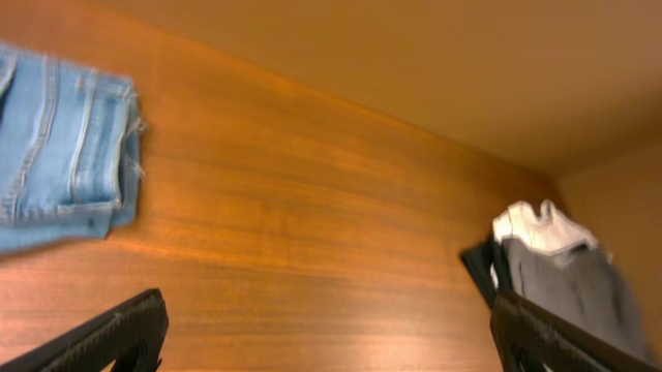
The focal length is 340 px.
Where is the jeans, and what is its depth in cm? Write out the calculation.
Location: (69, 115)
Edge pixels: (70, 63), (70, 237)
Size in pixels = 237 - 63 = 174 px
Real size: about 19.5 cm
Distance from the camera = focal length * real size / size in pixels = 340 * 19.5 / 174 = 38.1 cm
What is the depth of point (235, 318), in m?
0.397
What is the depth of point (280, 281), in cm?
44.6
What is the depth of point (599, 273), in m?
0.830
